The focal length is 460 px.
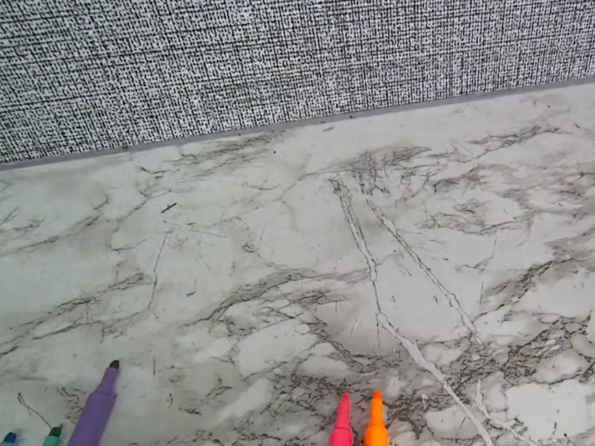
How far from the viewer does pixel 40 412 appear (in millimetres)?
352

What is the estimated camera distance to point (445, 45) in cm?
51.0

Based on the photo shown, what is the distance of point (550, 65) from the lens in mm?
519

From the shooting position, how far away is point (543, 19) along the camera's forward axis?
1.615 feet

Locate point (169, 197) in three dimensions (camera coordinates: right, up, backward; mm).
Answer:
(-110, 19, -471)

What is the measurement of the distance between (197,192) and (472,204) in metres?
0.255

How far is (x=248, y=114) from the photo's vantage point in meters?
0.547

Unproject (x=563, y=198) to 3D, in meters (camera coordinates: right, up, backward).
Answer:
(0.246, 0.023, -0.388)

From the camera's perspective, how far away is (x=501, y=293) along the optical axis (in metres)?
0.339

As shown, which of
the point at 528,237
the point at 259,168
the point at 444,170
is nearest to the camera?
the point at 528,237

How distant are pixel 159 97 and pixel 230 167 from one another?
113 mm

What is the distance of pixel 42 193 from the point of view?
1.645ft

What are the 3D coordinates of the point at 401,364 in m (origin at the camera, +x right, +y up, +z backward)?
(0.076, -0.096, -0.318)

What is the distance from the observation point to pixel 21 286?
1.404ft

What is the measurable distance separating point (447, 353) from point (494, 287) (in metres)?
0.070

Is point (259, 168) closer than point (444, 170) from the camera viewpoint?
No

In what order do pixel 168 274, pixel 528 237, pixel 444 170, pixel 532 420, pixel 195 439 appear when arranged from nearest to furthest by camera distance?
pixel 532 420, pixel 195 439, pixel 528 237, pixel 168 274, pixel 444 170

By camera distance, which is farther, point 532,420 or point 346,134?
point 346,134

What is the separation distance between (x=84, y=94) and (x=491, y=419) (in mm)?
480

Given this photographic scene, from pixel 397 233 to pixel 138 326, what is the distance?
0.708ft

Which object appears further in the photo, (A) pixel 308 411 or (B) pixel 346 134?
(B) pixel 346 134

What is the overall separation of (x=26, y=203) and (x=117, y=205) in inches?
3.30

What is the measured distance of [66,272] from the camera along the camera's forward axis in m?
0.430
